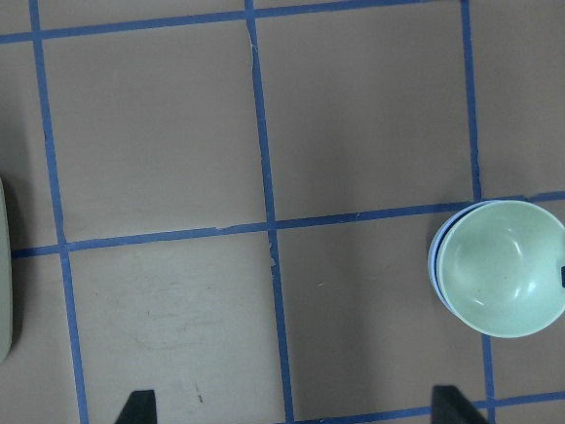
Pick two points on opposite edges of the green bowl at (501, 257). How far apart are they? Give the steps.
Physical span: about 14.6 cm
Opposite edges: (500, 201), (500, 336)
Span in pixels = 336 - 201 = 135 px
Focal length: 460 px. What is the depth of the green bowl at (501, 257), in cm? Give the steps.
Depth = focal length * physical span / span in pixels = 460 * 14.6 / 135 = 49.7 cm
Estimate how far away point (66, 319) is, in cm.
53.4
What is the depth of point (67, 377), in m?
0.542
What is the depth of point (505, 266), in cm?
52.8
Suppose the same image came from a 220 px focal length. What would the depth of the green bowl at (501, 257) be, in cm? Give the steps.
Depth = focal length * physical span / span in pixels = 220 * 14.6 / 135 = 23.8 cm
